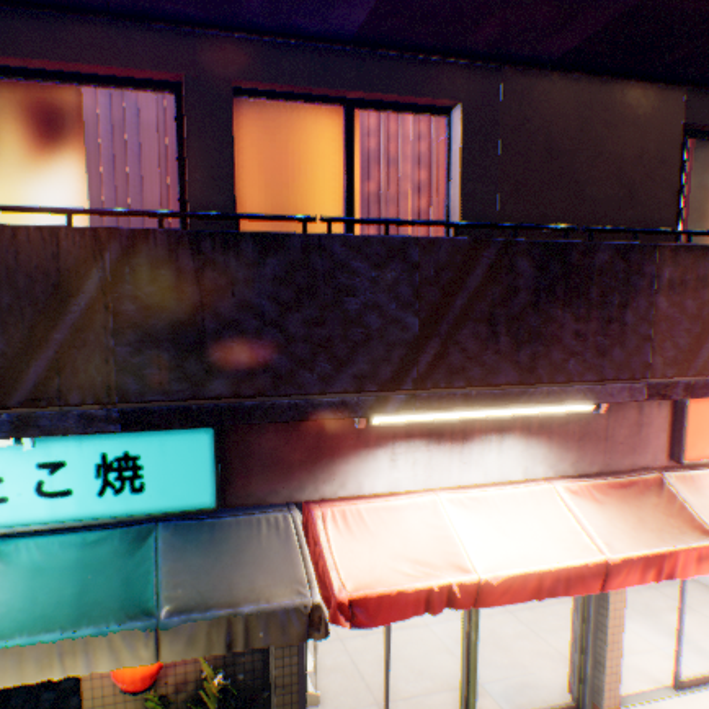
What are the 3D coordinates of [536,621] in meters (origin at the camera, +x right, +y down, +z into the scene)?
(2.93, 4.39, 8.65)

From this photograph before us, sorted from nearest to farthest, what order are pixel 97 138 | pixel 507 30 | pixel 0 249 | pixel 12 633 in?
1. pixel 0 249
2. pixel 12 633
3. pixel 97 138
4. pixel 507 30

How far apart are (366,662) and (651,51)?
7885 millimetres

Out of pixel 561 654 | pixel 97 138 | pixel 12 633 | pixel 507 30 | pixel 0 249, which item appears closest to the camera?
pixel 0 249

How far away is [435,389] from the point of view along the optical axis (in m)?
3.81

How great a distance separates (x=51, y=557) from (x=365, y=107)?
15.6 feet

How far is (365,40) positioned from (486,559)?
4641 mm

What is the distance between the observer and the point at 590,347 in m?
4.24

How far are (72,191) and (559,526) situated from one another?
5.42 m

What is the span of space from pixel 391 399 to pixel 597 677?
5.26 metres

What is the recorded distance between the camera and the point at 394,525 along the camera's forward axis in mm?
4728

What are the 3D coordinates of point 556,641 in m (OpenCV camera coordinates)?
(3.05, 4.41, 8.12)

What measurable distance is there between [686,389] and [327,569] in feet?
10.8

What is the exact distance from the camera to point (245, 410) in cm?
334

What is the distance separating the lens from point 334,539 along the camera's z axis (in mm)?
4403

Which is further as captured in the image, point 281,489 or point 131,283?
point 281,489

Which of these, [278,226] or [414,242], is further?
[278,226]

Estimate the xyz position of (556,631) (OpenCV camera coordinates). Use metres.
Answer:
(3.14, 4.40, 8.39)

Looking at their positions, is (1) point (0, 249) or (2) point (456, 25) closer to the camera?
(1) point (0, 249)

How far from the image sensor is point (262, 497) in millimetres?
4479

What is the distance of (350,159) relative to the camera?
5.03 m

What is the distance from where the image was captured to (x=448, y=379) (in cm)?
382

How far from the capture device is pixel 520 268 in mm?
3985
